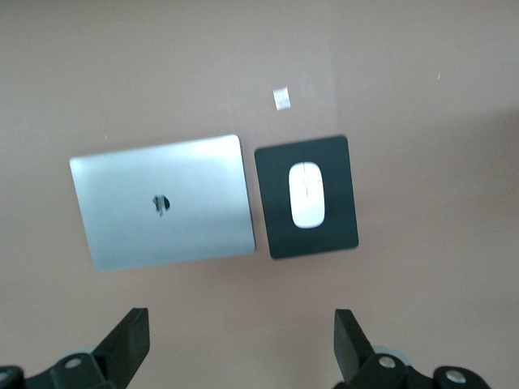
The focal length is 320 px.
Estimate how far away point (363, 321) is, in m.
0.596
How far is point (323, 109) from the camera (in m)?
0.532
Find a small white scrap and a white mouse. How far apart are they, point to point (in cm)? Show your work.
Small white scrap: pixel (281, 99), depth: about 53.0 cm
White mouse: pixel (305, 178), depth: about 55.0 cm
Gap across the image: about 14.0 cm
Depth gap = 55.0 - 53.0 = 2.0 cm
Distance = sqrt(gap across the image^2 + depth gap^2) = sqrt(14.0^2 + 2.0^2) = 14.1 cm
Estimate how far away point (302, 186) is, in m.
0.553
